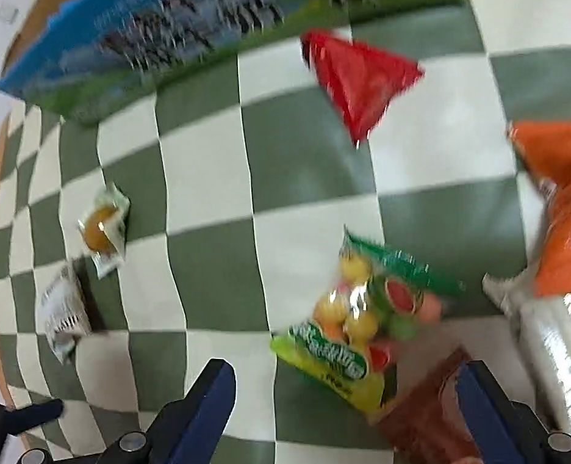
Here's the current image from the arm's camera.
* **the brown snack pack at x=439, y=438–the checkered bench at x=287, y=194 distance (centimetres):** 17.7
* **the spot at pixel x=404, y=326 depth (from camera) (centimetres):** 19.5
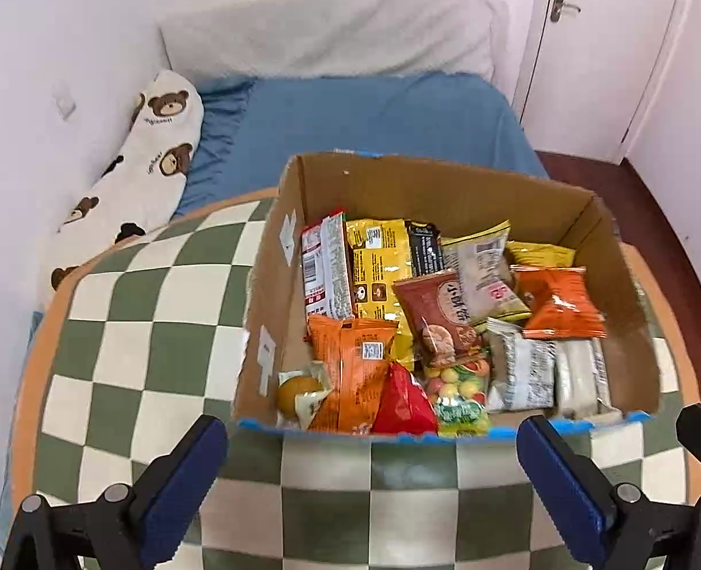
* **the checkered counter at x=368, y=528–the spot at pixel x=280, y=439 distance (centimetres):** 11.4
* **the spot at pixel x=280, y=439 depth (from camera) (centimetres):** 29.1
